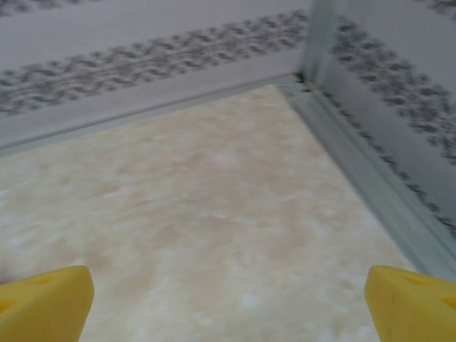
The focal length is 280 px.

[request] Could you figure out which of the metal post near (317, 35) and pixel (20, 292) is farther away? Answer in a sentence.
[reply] Ranking the metal post near (317, 35) and pixel (20, 292) by depth, the farther comes out as the metal post near (317, 35).
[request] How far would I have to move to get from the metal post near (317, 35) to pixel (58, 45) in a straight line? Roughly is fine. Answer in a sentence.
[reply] The distance from the metal post near (317, 35) to pixel (58, 45) is 42 cm.
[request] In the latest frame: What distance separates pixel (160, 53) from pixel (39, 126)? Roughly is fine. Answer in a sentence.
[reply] The segment joining pixel (160, 53) and pixel (39, 126) has a length of 23 cm.
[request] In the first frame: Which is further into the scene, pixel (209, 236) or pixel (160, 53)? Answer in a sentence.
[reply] Between pixel (209, 236) and pixel (160, 53), the object deeper in the scene is pixel (160, 53).
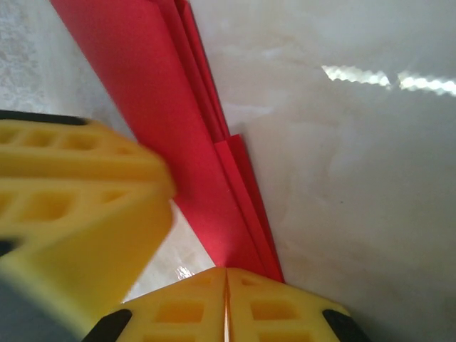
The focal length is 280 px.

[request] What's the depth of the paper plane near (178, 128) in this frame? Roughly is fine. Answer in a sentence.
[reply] From the lens, the paper plane near (178, 128) is about 8 cm away.
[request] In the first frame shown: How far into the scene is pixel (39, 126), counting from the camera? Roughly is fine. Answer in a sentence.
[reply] In camera coordinates, pixel (39, 126) has a depth of 45 cm.
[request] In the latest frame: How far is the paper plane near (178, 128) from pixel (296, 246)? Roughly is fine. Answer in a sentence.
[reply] The actual distance between the paper plane near (178, 128) and pixel (296, 246) is close to 4 cm.
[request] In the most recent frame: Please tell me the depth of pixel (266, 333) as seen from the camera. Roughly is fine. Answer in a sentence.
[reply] Pixel (266, 333) appears at a camera distance of 6 cm.
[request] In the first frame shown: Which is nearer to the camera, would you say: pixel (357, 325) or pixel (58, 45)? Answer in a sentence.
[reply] Comparing how far pixel (357, 325) and pixel (58, 45) are from the camera, the nearer is pixel (357, 325).
